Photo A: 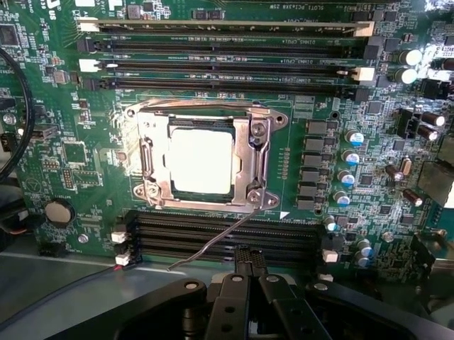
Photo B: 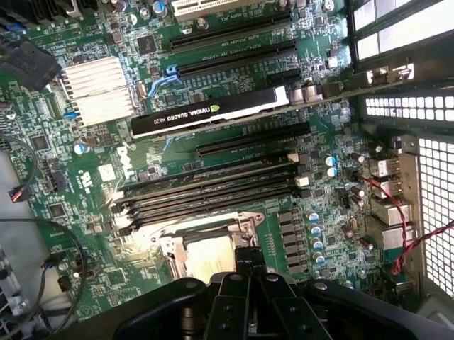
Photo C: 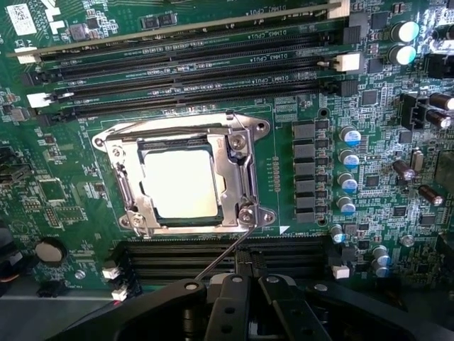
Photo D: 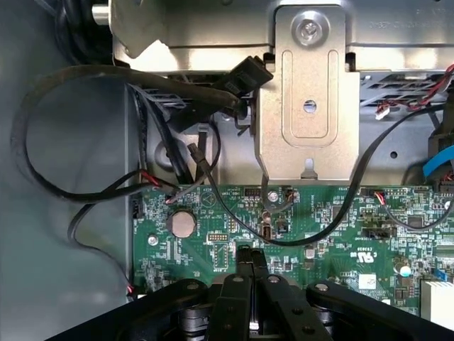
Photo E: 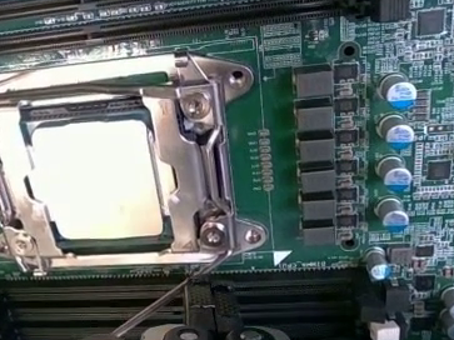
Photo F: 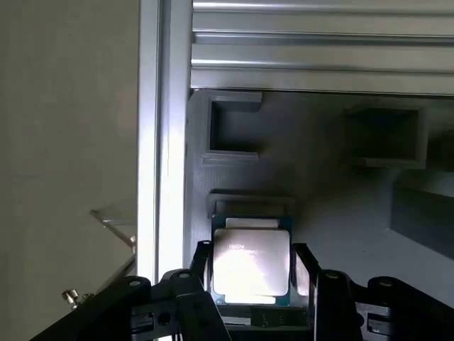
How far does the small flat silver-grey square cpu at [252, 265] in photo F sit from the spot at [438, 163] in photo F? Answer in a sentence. The 3D distance between the spot at [438, 163] in photo F and the small flat silver-grey square cpu at [252, 265] in photo F comes to 0.148 m.
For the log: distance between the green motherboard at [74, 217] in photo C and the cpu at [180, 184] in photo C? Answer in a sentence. Between the green motherboard at [74, 217] in photo C and the cpu at [180, 184] in photo C, the distance is 0.087 m.
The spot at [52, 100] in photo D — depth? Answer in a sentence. From where the picture was taken, the spot at [52, 100] in photo D is about 0.130 m away.
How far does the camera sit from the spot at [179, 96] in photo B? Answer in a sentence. Measured from the camera, the spot at [179, 96] in photo B is 0.216 m away.
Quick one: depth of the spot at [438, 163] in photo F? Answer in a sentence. The spot at [438, 163] in photo F lies at roughly 0.186 m from the camera.
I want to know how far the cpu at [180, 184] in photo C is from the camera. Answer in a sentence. The estimated depth of the cpu at [180, 184] in photo C from the camera is 0.160 m.
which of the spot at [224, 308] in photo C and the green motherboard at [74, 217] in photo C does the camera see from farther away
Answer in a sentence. Depth comparison of the spot at [224, 308] in photo C and the green motherboard at [74, 217] in photo C: the farther is the green motherboard at [74, 217] in photo C.
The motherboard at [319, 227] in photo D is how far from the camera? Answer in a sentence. The depth at the motherboard at [319, 227] in photo D is 0.218 m.
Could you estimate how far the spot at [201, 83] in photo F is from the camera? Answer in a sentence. The spot at [201, 83] in photo F appears at a camera distance of 0.195 m.
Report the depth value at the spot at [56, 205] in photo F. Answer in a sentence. Seen from the camera, the spot at [56, 205] in photo F lies at a depth of 1.026 m.
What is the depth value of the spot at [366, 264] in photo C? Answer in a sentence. The image puts the spot at [366, 264] in photo C at a depth of 0.178 m.
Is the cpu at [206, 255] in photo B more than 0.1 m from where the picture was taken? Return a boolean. True
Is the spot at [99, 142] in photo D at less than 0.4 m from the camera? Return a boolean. True
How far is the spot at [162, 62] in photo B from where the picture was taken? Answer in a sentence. The spot at [162, 62] in photo B appears at a camera distance of 0.210 m.
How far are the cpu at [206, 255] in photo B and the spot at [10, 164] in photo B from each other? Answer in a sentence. The Euclidean distance from the cpu at [206, 255] in photo B to the spot at [10, 164] in photo B measures 0.190 m.
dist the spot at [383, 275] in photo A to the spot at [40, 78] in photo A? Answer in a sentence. The spot at [383, 275] in photo A and the spot at [40, 78] in photo A are 0.275 m apart.
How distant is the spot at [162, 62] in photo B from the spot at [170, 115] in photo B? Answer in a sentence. As the crow flies, the spot at [170, 115] in photo B to the spot at [162, 62] in photo B is 0.080 m.
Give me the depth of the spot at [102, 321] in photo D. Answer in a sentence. From the lens, the spot at [102, 321] in photo D is about 0.078 m away.
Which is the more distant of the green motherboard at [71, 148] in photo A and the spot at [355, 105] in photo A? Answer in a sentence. Of the two, the green motherboard at [71, 148] in photo A and the spot at [355, 105] in photo A, the farther is the green motherboard at [71, 148] in photo A.
